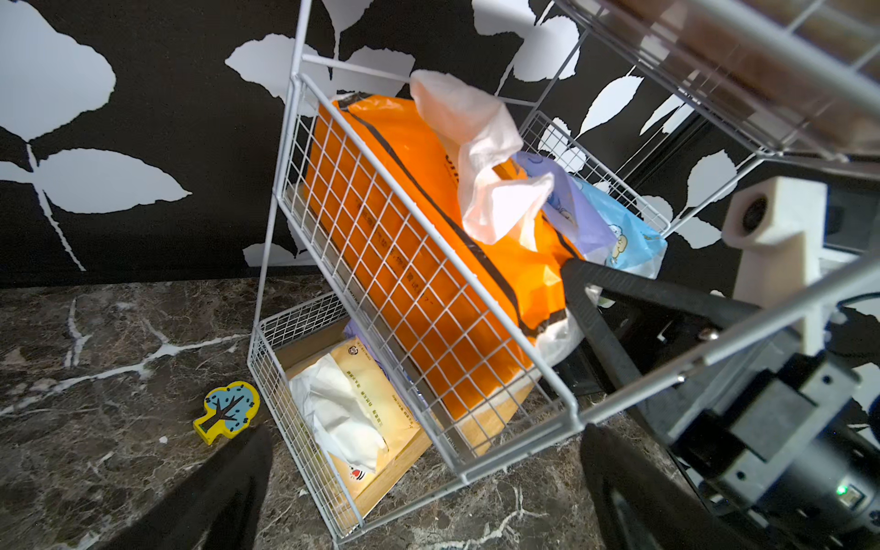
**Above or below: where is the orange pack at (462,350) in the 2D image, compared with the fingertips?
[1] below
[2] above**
2

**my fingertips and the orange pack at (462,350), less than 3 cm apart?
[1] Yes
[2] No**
2

